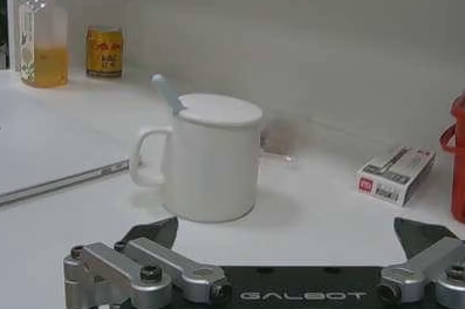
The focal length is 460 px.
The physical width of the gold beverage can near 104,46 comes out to 60 mm.
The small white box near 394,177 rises 24 mm from the work surface.
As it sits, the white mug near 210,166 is 96 mm tall.
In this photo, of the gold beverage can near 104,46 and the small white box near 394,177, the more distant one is the gold beverage can.
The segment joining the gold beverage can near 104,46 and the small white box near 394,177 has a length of 552 mm.
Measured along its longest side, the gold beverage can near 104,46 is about 85 mm.
